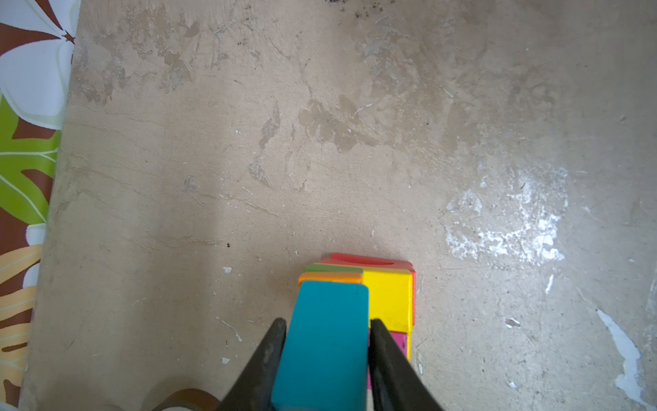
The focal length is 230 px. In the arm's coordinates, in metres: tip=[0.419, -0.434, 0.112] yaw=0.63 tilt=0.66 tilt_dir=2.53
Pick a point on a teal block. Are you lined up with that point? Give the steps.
Teal block: pixel (320, 381)
Spot straight below the gripper: (325, 336)
Gap right in the image ≈ 0.004 m
Gap up in the image ≈ -0.005 m
Image right, in the arm's axes = (cos(yaw), sin(yaw)) = (cos(0.63), sin(0.63)) = (0.808, 0.589)
Image up, in the arm's axes = (-sin(yaw), cos(yaw)) = (-0.589, 0.808)
Move = gap right × image right + gap up × image up = 0.004 × (0.808, 0.589) + (-0.005) × (-0.589, 0.808) = (0.006, -0.002) m
Target = tip + move = (0.419, -0.434) + (0.006, -0.002) = (0.425, -0.436) m
Length of the move = √(0.006² + (-0.002)²) = 0.006 m
Lined up (within 0.02 m)? 0.006 < 0.02, so yes
